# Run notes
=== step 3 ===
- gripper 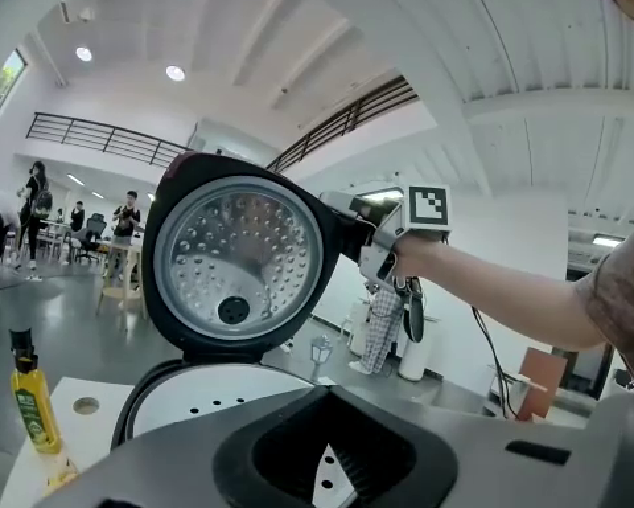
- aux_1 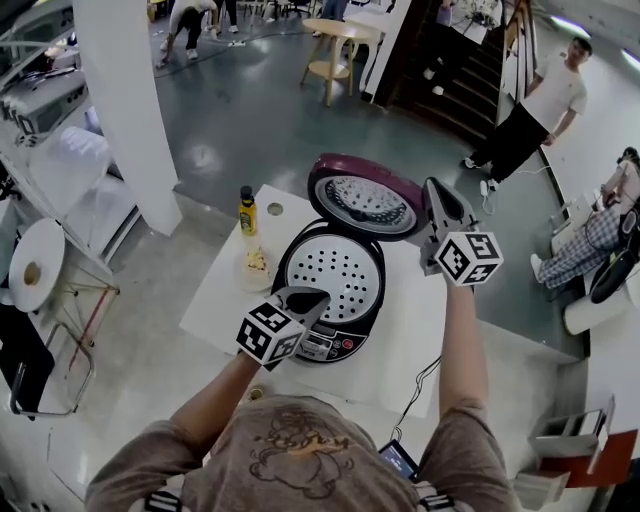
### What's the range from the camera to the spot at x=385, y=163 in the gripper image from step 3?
2.57 m

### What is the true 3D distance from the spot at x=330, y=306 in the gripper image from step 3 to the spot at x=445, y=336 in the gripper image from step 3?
2.21 m

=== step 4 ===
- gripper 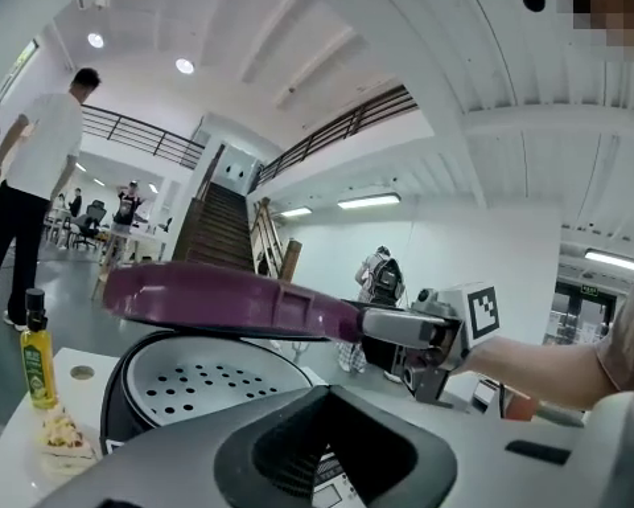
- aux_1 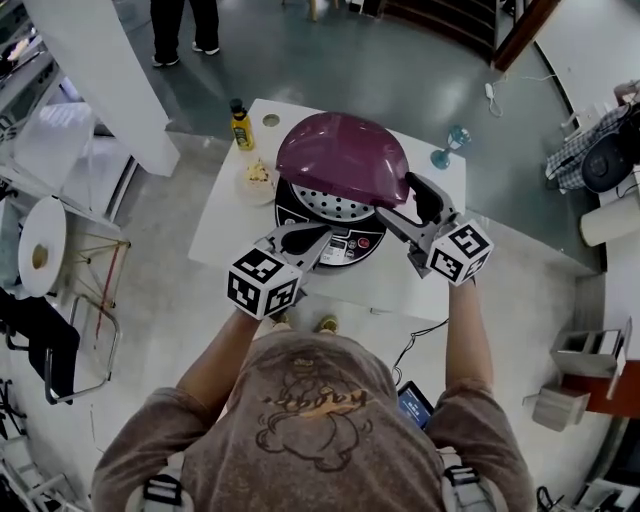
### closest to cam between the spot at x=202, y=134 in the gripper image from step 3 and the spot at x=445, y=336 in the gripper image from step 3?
the spot at x=445, y=336 in the gripper image from step 3

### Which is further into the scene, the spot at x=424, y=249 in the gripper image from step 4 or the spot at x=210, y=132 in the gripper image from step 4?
the spot at x=210, y=132 in the gripper image from step 4

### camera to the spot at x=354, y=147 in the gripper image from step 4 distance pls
2.50 m

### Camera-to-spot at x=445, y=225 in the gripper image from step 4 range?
2.52 m

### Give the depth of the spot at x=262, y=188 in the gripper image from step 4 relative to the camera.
5.16 m

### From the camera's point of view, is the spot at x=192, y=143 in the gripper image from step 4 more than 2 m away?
yes

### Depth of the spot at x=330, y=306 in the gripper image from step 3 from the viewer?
3.82 m

